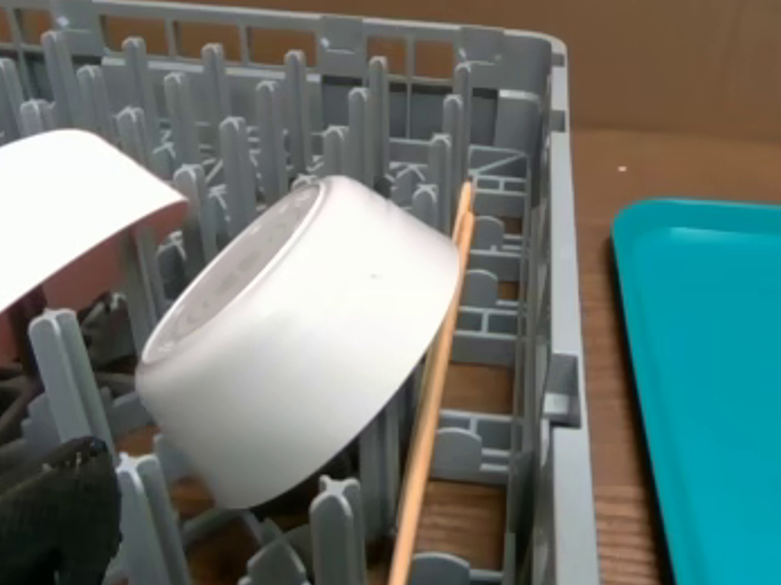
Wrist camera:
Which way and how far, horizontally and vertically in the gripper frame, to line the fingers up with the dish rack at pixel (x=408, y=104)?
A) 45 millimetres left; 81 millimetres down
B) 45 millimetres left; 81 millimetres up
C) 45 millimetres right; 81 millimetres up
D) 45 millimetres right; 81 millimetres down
A
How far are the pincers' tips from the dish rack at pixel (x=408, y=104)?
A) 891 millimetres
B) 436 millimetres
B
